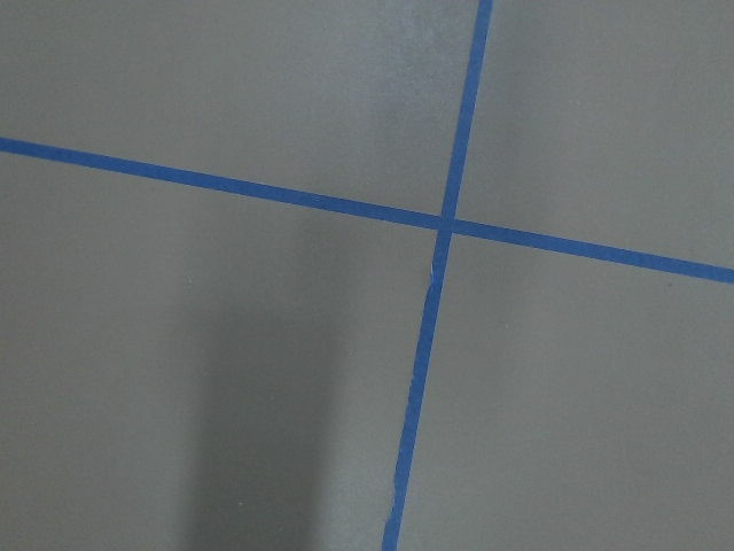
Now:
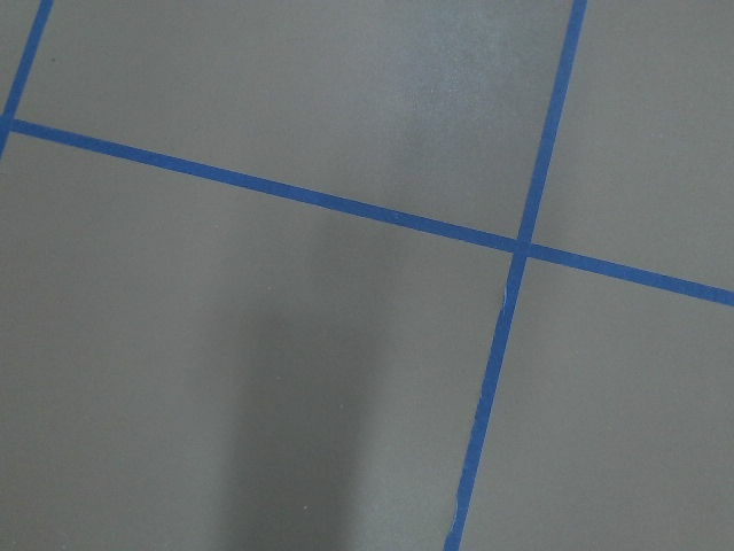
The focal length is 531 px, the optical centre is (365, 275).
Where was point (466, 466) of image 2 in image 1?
[402, 450]
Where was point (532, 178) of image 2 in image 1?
[453, 153]
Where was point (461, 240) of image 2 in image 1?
[384, 220]
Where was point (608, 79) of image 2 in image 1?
[524, 48]
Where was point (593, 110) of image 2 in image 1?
[511, 80]
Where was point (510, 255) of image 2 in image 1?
[435, 232]
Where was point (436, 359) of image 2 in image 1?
[366, 343]
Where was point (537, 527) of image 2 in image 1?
[477, 505]
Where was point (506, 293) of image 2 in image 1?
[433, 271]
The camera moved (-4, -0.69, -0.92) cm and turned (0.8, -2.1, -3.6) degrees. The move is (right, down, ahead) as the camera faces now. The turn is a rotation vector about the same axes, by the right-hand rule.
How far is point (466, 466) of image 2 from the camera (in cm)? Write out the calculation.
Match in image 1: (402, 450)
Lens distortion: small
Without the rotation = (402, 450) rotated by (-0.8, 2.1, 3.6) degrees = (410, 461)
Shift in x = 410 - 466 = -56 px
Pixels from centre = 410 - 365 = 45 px
Depth = (focal length * move right - pixels from centre * move ahead) / shift = (531 * (-4) - 45 * (-0.92)) / (-56) = (-2124 - (-41.4)) / (-56) = -2082.6 / (-56) = 37.2 cm
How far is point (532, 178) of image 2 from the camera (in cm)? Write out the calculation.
Match in image 1: (453, 153)
Lens distortion: small
Without the rotation = (453, 153) rotated by (-0.8, 2.1, 3.6) degrees = (480, 166)
Shift in x = 480 - 532 = -52 px
Pixels from centre = 480 - 365 = 115 px
Depth = (focal length * move right - pixels from centre * move ahead) / shift = (531 * (-4) - 115 * (-0.92)) / (-52) = (-2124 - (-105.8)) / (-52) = -2018.2 / (-52) = 38.8 cm
